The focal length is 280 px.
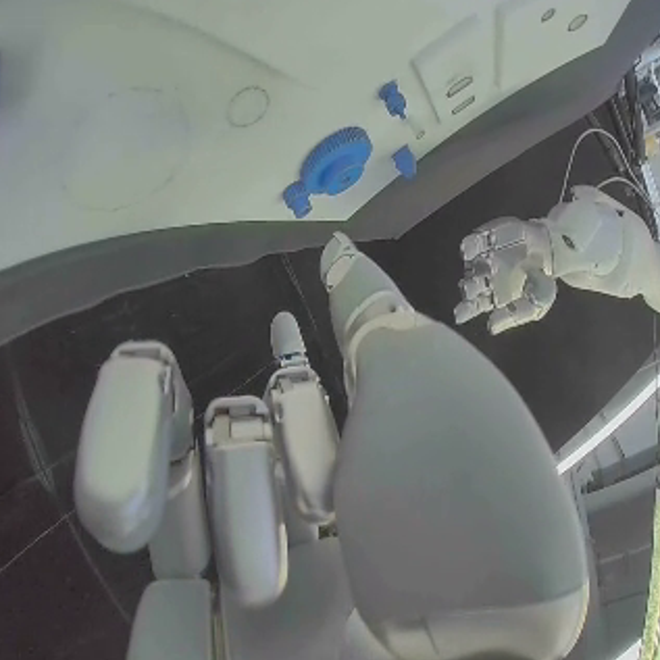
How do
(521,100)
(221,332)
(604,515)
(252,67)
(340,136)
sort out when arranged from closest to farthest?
(252,67), (340,136), (521,100), (221,332), (604,515)

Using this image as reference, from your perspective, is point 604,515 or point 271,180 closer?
point 271,180

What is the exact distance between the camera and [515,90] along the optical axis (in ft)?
0.744

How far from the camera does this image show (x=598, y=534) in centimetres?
153.2

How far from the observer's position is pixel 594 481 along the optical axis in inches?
75.41

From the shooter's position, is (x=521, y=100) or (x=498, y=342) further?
(x=498, y=342)

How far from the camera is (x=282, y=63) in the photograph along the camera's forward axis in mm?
101

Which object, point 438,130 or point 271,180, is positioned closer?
point 271,180

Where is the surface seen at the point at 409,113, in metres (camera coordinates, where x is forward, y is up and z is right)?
(0.211, 0.151, 0.063)

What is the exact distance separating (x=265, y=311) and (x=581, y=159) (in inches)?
38.27

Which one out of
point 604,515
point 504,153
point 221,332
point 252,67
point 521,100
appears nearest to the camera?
point 252,67

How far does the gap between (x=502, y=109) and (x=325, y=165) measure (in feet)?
0.837

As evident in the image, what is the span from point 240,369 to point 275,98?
0.725m

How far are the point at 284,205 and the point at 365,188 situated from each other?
11.8 centimetres

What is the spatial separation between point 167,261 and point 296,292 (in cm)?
75.7

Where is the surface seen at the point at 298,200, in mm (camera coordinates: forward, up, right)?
(227, 86, -27)

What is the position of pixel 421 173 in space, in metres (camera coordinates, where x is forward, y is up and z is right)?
(0.381, 0.188, 0.130)

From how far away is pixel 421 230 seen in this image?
2.541ft

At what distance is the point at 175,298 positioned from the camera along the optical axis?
27.67 inches

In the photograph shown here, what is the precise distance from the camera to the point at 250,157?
0.550 ft

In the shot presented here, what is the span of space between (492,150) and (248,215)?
17.98 inches

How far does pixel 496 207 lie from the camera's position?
2.107 ft

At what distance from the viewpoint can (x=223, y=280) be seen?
806 mm
